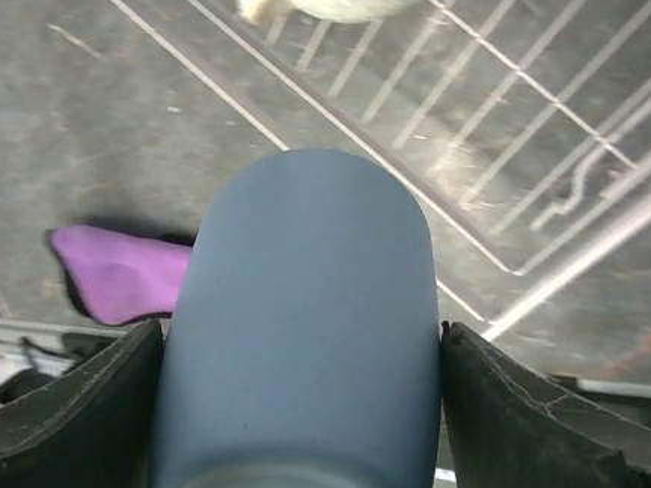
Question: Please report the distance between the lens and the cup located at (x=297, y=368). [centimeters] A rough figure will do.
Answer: 11

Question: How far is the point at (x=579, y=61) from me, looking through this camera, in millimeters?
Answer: 342

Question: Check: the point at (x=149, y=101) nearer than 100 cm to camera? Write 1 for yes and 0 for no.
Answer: 1

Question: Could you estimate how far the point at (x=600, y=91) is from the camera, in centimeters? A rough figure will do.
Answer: 34

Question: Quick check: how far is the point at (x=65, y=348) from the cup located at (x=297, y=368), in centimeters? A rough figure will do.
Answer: 75

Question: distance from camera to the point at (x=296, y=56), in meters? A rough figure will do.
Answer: 0.43

